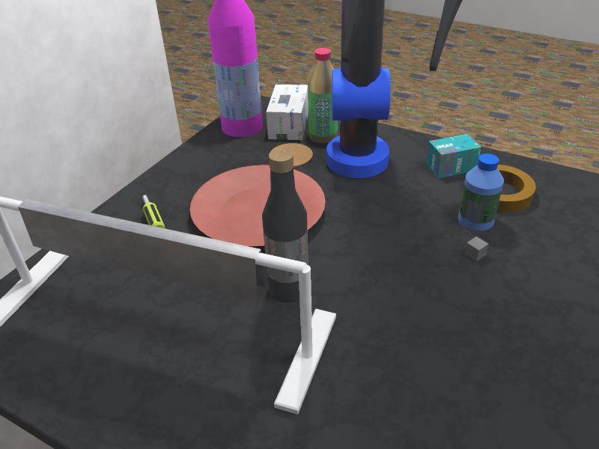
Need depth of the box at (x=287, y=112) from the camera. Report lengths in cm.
Relative to the camera, the box at (x=287, y=112) sits at a depth of 113.3cm.
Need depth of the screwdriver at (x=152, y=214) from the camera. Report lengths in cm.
Relative to the camera, the screwdriver at (x=152, y=214) sits at a depth of 95.0cm.
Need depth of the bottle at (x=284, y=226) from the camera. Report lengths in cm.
Relative to the camera, the bottle at (x=284, y=226) sits at a depth of 73.0cm.
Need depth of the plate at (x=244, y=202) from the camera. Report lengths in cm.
Relative to the camera, the plate at (x=244, y=202) sits at a depth of 100.3cm.
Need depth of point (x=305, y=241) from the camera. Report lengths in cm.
Relative to the camera, point (x=305, y=241) sits at a depth of 76.6cm.
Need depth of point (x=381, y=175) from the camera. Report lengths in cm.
Relative to the camera, point (x=381, y=175) sits at a depth of 106.3cm.
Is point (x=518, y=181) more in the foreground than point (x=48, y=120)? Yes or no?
Yes.
